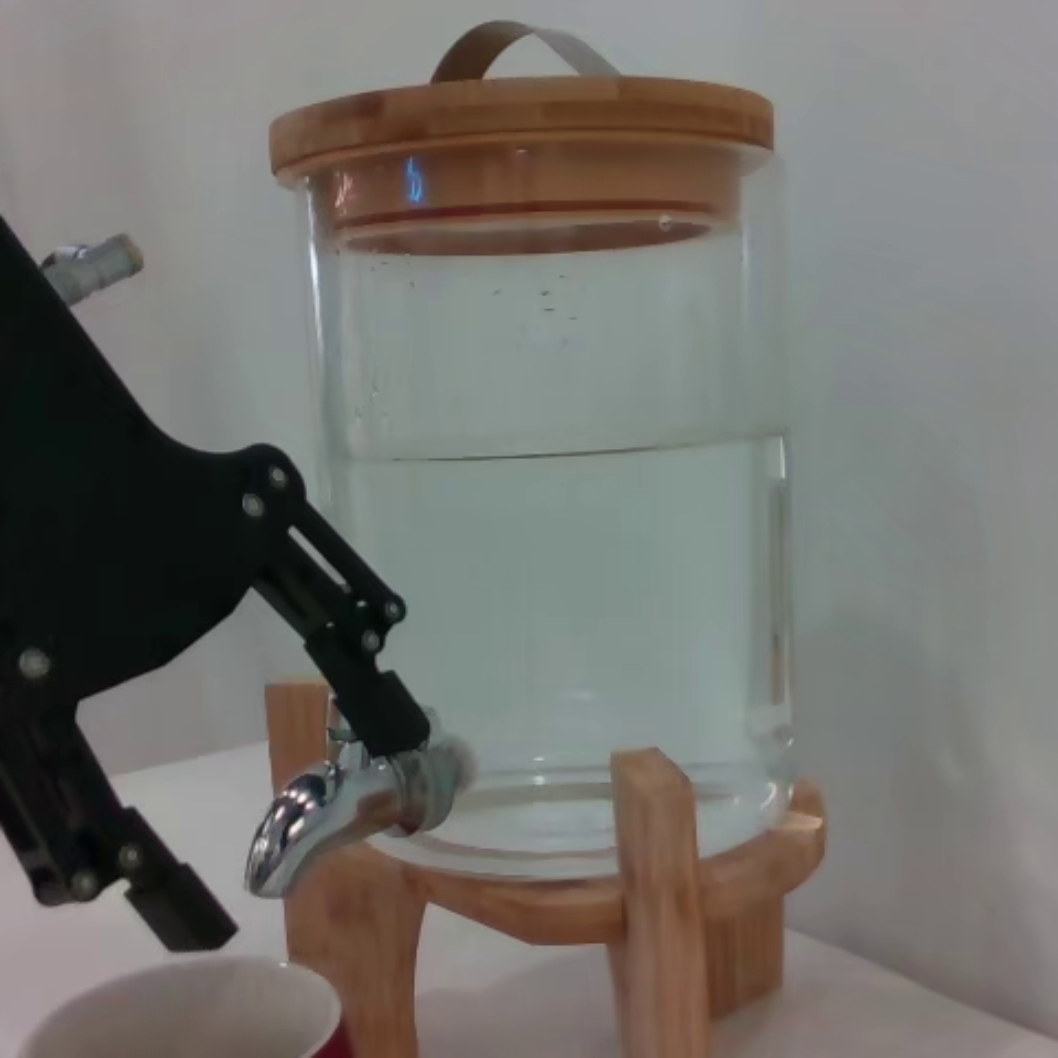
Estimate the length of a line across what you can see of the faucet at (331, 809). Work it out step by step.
True span ≈ 6.7 cm
Edges: (249, 846), (466, 749)
Span in pixels = √((466 − 249)² + (846 − 749)²) = 238 px
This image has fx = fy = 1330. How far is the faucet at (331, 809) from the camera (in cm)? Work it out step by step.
Depth = focal length × true span ÷ span in pixels = 1330 × 6.7 ÷ 238 = 37.4 cm
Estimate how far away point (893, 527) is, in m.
0.533
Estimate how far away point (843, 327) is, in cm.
53.7
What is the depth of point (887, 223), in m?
0.514
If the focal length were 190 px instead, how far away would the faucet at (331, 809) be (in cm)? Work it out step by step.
Depth = focal length × true span ÷ span in pixels = 190 × 6.7 ÷ 238 = 5.3 cm
